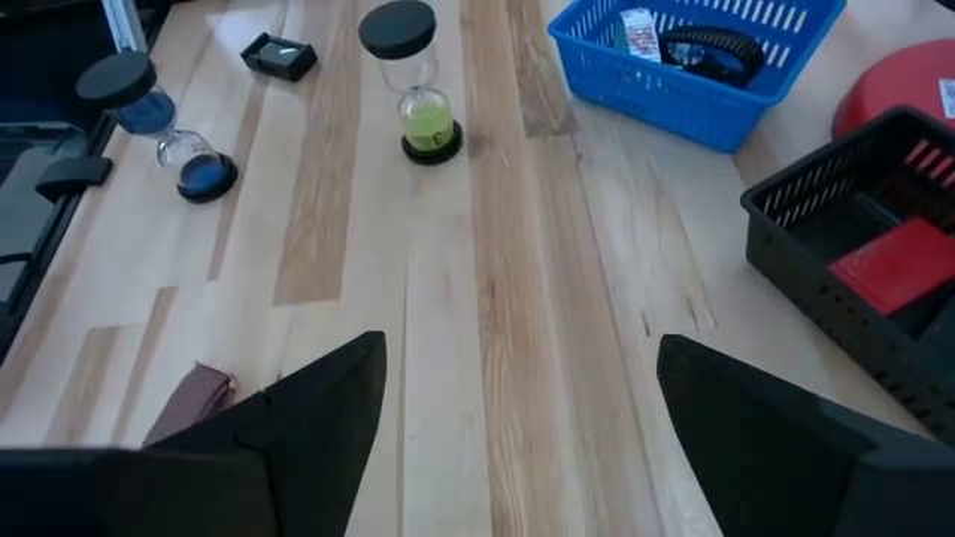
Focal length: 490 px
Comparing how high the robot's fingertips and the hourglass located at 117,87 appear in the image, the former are lower.
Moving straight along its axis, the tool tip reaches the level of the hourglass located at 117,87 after 213 mm.
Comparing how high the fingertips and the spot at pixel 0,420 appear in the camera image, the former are higher.
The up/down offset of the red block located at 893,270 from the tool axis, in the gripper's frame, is 31 mm down.
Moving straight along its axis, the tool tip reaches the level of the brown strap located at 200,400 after 123 mm.
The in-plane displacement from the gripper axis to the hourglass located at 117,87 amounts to 228 mm to the left and 58 mm up.
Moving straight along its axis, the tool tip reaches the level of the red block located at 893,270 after 135 mm.
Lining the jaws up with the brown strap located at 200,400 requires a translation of 161 mm to the left and 101 mm down.
